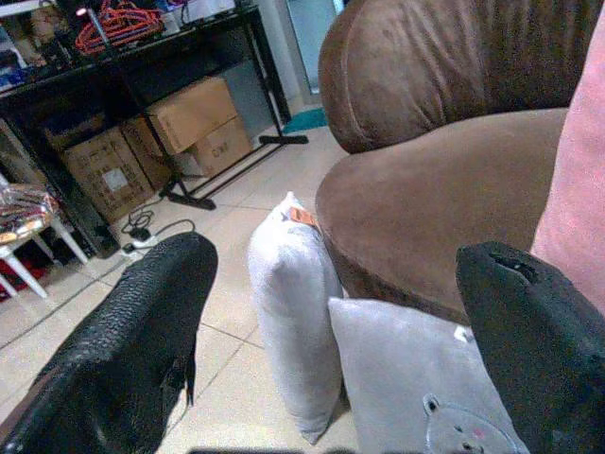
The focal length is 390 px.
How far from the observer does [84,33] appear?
1427 millimetres

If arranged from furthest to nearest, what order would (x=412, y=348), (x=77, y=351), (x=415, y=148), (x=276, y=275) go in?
1. (x=415, y=148)
2. (x=276, y=275)
3. (x=412, y=348)
4. (x=77, y=351)

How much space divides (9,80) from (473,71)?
1756 millimetres

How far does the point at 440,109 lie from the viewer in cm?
77.7

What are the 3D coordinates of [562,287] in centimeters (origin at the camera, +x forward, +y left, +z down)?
(7.1, -4.7, 1.1)

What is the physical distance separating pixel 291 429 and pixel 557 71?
0.825m

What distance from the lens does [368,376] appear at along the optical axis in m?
0.430

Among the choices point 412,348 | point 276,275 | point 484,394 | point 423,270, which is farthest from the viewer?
point 276,275

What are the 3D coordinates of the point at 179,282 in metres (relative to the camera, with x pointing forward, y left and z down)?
(0.076, 0.025, 0.011)

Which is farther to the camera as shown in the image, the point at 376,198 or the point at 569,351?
the point at 376,198

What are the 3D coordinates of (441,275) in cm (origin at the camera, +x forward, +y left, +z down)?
(45.1, -15.9, 5.7)

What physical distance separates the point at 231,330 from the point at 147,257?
3.255ft

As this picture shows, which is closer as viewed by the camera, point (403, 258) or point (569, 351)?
point (569, 351)

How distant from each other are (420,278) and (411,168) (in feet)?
0.689

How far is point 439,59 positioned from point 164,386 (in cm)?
80.7

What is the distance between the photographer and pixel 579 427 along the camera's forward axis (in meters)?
0.061

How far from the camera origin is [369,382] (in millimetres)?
429

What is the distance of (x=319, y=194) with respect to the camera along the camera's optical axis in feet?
2.368

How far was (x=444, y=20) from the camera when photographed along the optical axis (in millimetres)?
721

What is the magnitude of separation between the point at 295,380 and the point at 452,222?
0.390 m

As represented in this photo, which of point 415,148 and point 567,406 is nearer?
point 567,406

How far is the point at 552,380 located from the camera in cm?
6.6

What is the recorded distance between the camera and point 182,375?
77 millimetres
